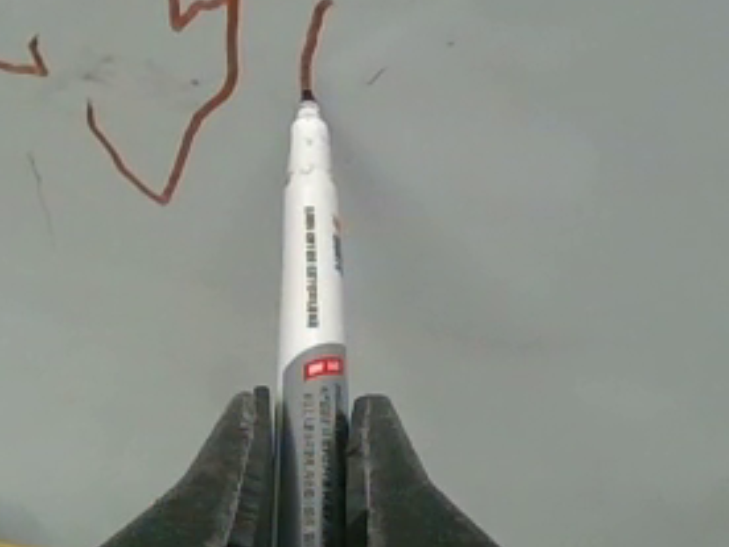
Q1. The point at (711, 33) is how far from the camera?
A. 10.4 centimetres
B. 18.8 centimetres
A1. B

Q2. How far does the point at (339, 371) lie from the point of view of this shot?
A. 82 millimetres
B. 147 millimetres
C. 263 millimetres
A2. B

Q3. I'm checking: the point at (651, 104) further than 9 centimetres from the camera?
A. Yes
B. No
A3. A

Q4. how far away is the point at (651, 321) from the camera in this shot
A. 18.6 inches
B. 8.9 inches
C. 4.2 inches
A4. B

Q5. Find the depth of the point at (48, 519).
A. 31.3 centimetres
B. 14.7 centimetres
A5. A

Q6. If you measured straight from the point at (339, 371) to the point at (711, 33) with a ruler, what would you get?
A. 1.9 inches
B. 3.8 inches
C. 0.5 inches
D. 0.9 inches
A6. B

